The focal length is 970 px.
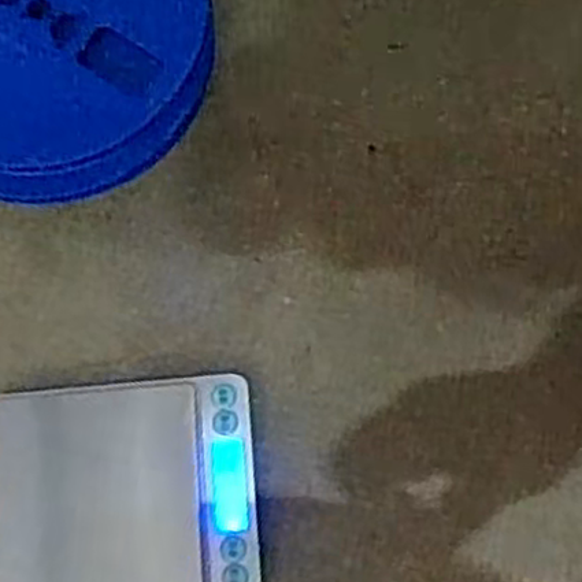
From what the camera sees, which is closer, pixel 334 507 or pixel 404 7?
pixel 334 507

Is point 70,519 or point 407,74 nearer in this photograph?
point 70,519

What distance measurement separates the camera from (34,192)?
0.503m

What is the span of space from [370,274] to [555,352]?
0.099m

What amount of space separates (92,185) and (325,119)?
12.6 centimetres

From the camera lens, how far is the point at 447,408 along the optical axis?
468 millimetres

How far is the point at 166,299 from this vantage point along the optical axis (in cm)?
48.9

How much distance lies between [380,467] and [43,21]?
0.287 meters

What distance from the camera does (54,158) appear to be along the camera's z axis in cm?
50.0

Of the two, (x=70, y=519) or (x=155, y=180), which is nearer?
(x=70, y=519)

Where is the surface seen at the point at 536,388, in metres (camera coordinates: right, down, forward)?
(0.120, 0.047, 0.469)

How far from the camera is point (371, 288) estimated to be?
48.7 cm

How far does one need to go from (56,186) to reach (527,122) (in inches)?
9.75

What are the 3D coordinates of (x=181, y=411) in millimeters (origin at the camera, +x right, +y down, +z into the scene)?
(-52, 57, 462)

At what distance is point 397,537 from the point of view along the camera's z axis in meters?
0.453

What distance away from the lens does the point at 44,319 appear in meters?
0.489

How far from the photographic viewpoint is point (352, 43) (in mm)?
523

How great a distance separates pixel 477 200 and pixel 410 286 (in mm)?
57

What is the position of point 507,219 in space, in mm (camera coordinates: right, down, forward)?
(111, -36, 490)

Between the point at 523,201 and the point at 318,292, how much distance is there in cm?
11.5

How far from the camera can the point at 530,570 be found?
1.467ft
